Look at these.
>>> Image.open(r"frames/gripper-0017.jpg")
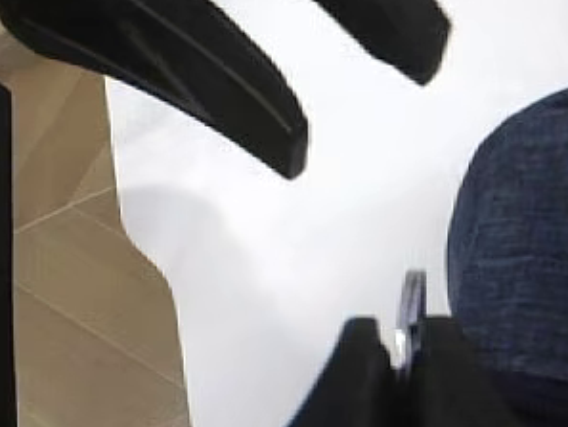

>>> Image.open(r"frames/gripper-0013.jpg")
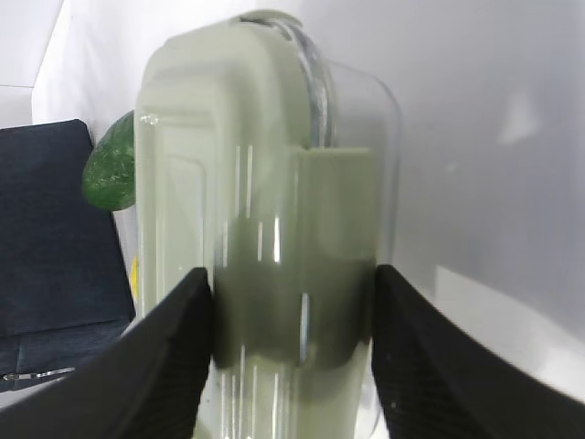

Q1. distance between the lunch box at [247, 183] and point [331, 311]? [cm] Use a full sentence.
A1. The vector from the lunch box at [247, 183] to point [331, 311] has a length of 3.1 centimeters.

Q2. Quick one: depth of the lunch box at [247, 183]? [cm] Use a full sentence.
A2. From the viewpoint of this photo, the lunch box at [247, 183] is 8.9 centimeters away.

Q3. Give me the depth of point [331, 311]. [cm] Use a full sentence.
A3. From where the picture was taken, point [331, 311] is about 9.0 centimeters away.

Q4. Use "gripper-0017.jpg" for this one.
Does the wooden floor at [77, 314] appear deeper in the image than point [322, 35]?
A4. Yes

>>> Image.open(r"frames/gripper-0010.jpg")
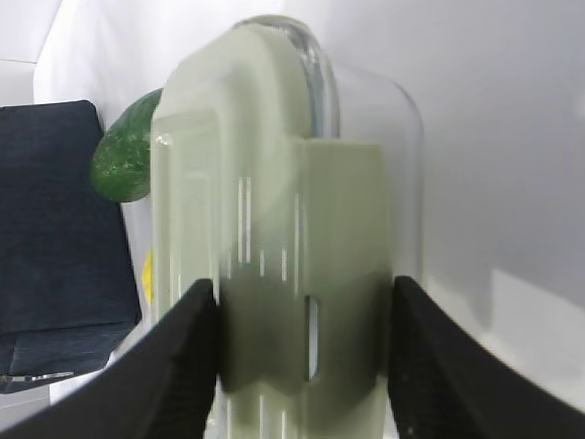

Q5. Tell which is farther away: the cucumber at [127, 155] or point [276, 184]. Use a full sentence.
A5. Comparing how far the cucumber at [127, 155] and point [276, 184] are from the camera, the farther is the cucumber at [127, 155].

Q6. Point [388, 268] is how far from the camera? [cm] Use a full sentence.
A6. In camera coordinates, point [388, 268] has a depth of 10.1 centimeters.

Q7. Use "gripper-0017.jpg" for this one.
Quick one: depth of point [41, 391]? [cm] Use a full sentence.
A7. Measured from the camera, point [41, 391] is 187.1 centimeters away.

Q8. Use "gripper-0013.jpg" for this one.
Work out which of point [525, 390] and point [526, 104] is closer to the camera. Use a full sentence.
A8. Of point [526, 104] and point [525, 390], the one nearer the lens is point [525, 390].

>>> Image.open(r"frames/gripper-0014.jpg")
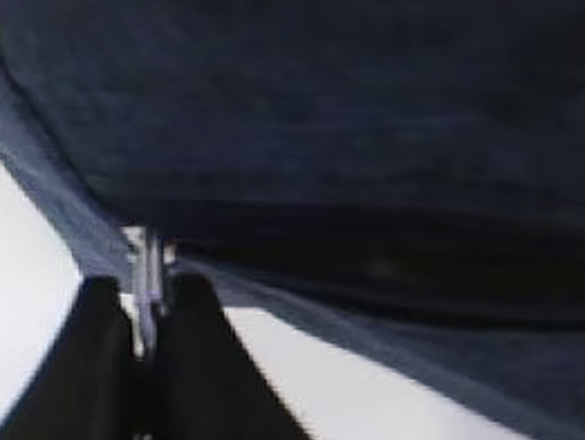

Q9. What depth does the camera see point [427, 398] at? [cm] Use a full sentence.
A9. The scene depth at point [427, 398] is 33.7 centimeters.

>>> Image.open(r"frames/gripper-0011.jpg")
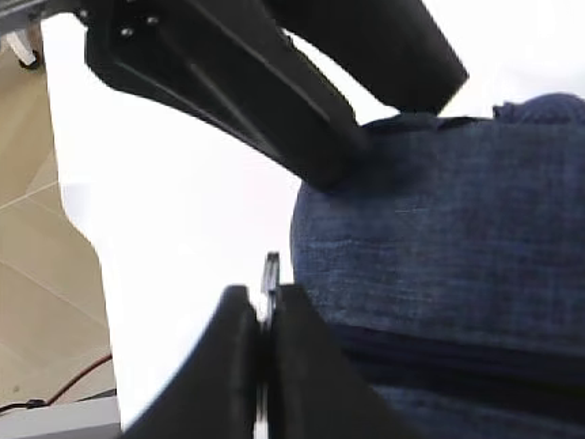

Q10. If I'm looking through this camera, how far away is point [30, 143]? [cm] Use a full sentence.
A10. The picture puts point [30, 143] at a depth of 200.3 centimeters.

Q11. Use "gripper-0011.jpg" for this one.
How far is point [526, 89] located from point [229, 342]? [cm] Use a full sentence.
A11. As the crow flies, point [526, 89] to point [229, 342] is 34.7 centimeters.

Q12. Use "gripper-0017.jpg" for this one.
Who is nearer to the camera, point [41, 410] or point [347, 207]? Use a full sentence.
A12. Weighing point [41, 410] against point [347, 207] for camera distance, the nearer is point [347, 207].

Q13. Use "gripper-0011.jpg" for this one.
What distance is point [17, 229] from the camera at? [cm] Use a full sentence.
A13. Point [17, 229] lies at roughly 188.8 centimeters from the camera.

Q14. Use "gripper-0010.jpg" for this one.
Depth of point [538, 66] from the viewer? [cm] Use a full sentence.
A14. The z-distance from the camera to point [538, 66] is 11.5 centimeters.

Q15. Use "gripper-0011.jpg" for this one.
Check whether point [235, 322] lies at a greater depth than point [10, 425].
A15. No

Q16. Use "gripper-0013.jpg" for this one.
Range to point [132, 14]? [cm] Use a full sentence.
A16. Point [132, 14] appears at a camera distance of 34.1 centimeters.

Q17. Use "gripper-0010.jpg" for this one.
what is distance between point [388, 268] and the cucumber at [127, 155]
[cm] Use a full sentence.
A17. Point [388, 268] and the cucumber at [127, 155] sit about 21.8 centimeters from each other.

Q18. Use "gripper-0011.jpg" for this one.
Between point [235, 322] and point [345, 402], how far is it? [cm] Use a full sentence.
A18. The direct distance between point [345, 402] and point [235, 322] works out to 2.5 centimeters.

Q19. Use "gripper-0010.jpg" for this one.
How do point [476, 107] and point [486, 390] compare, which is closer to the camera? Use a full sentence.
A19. Comparing point [476, 107] and point [486, 390], the smaller distance from the camera belongs to point [486, 390].

